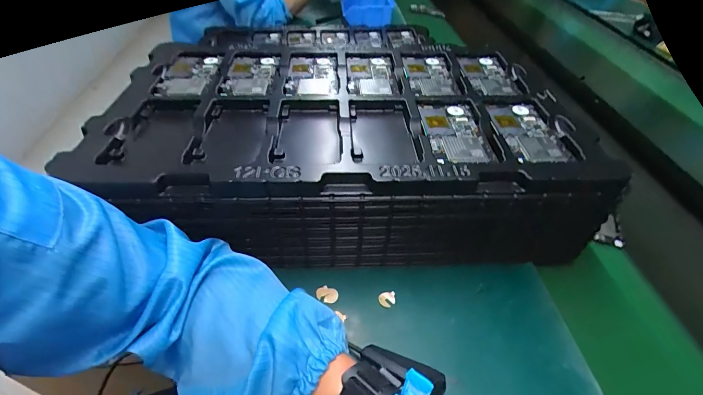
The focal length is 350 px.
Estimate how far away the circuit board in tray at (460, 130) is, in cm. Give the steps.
Endpoints: (418, 105), (492, 159)
Real span ≈ 10.5 cm
Span in the image = √((492 − 418)² + (159 − 105)²) = 92 px
Depth = focal length × real span ÷ span in the image = 350 × 10.5 ÷ 92 = 39.9 cm
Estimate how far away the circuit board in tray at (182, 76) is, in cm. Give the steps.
Endpoints: (152, 92), (221, 58)
Real span ≈ 10.3 cm
Span in the image = √((221 − 152)² + (92 − 58)²) = 77 px
Depth = focal length × real span ÷ span in the image = 350 × 10.3 ÷ 77 = 46.8 cm
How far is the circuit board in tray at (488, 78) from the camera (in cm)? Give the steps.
Endpoints: (457, 58), (519, 93)
Real span ≈ 10.0 cm
Span in the image = √((519 − 457)² + (93 − 58)²) = 71 px
Depth = focal length × real span ÷ span in the image = 350 × 10.0 ÷ 71 = 49.3 cm
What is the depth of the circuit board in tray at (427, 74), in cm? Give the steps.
Endpoints: (403, 59), (455, 94)
Real span ≈ 9.0 cm
Span in the image = √((455 − 403)² + (94 − 59)²) = 63 px
Depth = focal length × real span ÷ span in the image = 350 × 9.0 ÷ 63 = 50.0 cm
